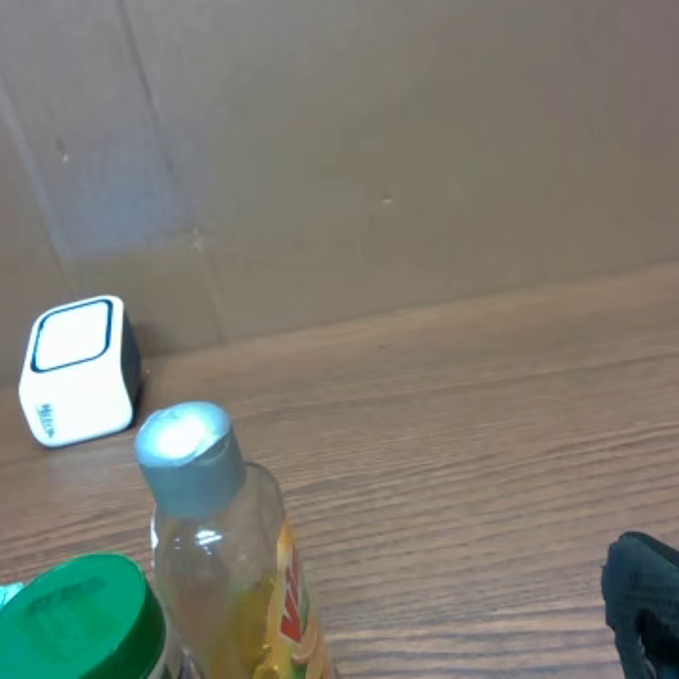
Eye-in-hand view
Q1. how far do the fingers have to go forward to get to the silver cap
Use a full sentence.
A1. Looking down the gripper's axis, the fingertips are behind the silver cap by 8.2 cm.

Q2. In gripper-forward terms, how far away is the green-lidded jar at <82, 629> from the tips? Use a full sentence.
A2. For the fingertips to be even with the green-lidded jar at <82, 629>, the arm must advance 9.3 cm.

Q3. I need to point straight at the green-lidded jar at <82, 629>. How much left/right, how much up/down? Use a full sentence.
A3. Pointing the fingers straight at the green-lidded jar at <82, 629> calls for a shift of 8.9 cm to the left and 12.7 cm down.

